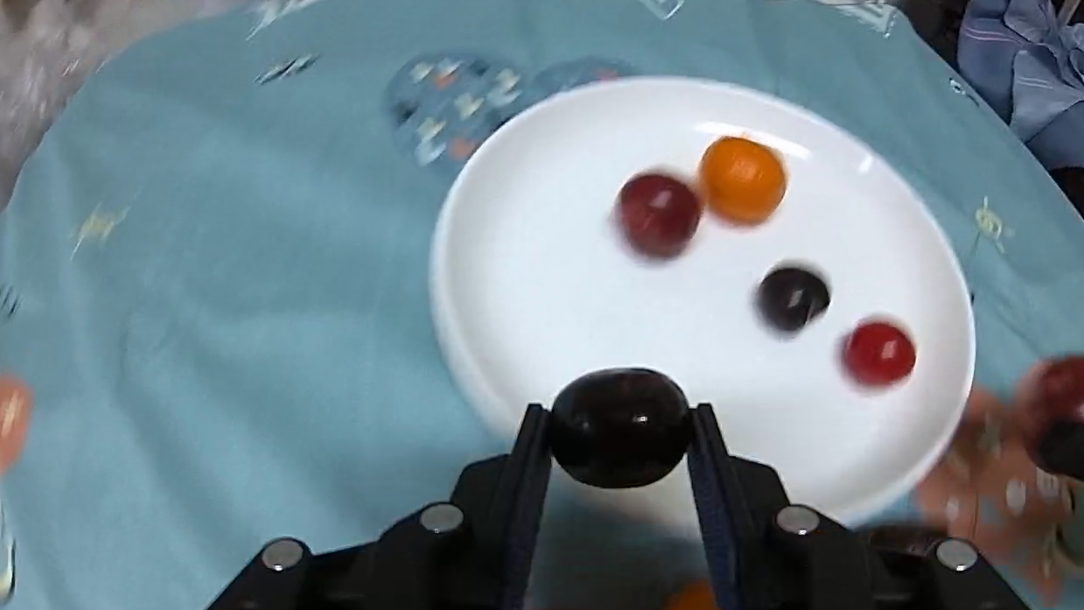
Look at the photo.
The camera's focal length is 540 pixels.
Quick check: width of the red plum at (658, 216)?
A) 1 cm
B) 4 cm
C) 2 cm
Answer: B) 4 cm
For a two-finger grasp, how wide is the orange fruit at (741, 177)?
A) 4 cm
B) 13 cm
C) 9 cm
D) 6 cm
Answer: A) 4 cm
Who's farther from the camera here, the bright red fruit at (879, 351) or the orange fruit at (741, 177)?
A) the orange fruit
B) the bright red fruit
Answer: A) the orange fruit
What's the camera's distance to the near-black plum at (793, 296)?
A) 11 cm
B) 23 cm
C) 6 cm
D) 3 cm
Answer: B) 23 cm
